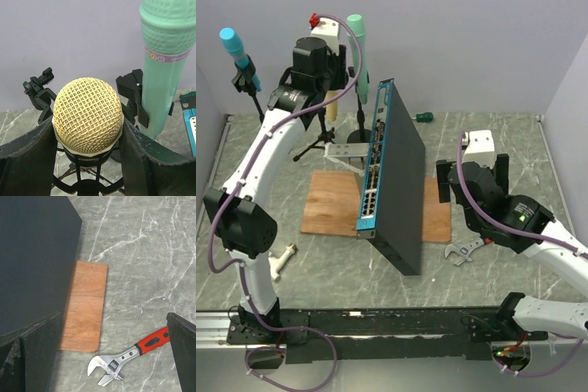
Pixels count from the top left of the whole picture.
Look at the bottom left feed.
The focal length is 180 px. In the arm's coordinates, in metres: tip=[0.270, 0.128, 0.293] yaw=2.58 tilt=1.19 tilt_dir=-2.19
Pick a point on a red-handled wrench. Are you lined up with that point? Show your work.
Red-handled wrench: pixel (127, 357)
Spot straight below the gripper: (102, 338)
Offset right in the image ≈ 0.061 m
Offset up in the image ≈ -0.043 m
Image right, in the arm's axes = (cos(yaw), sin(yaw)) = (cos(2.58), sin(2.58)) = (-0.846, 0.533)
Image up, in the arm's axes = (-sin(yaw), cos(yaw)) = (-0.533, -0.846)
Move = offset right · image right + offset up · image up = 0.061 · (-0.846, 0.533) + (-0.043) · (-0.533, -0.846) = (-0.029, 0.069) m
Target = tip + move = (0.270, 0.128) + (-0.029, 0.069) = (0.241, 0.197) m
Length of the move = √((-0.029)² + 0.069²) = 0.075 m
Lined up (within 0.02 m)? 0.075 ≥ 0.02, so no
